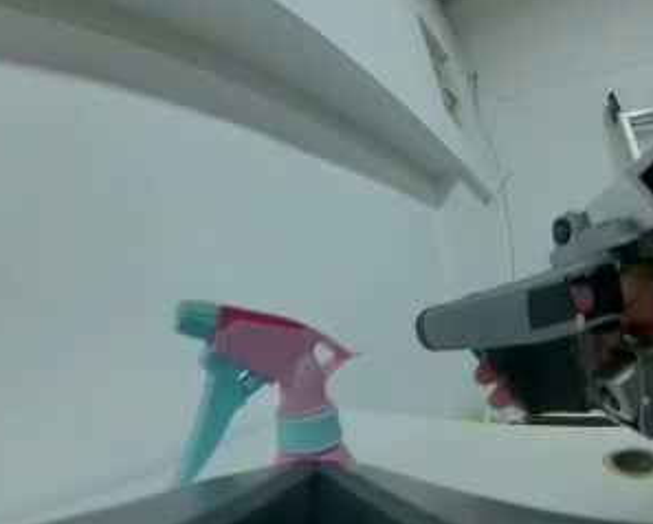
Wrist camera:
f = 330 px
[request] Straight-line distance, point x=390, y=155 to point x=194, y=84?
A. 75 cm
B. 109 cm
C. 51 cm
[reply] A
[request] In terms of distance from the camera, does point x=194, y=84 exceed point x=293, y=439?
A. Yes
B. No
[reply] A
[request] Depth reading at point x=89, y=133?
A. 72 cm
B. 38 cm
[reply] B
[request] What distance is point x=372, y=7 from the camera at?
A. 129 cm
B. 59 cm
C. 87 cm
D. 40 cm
[reply] C
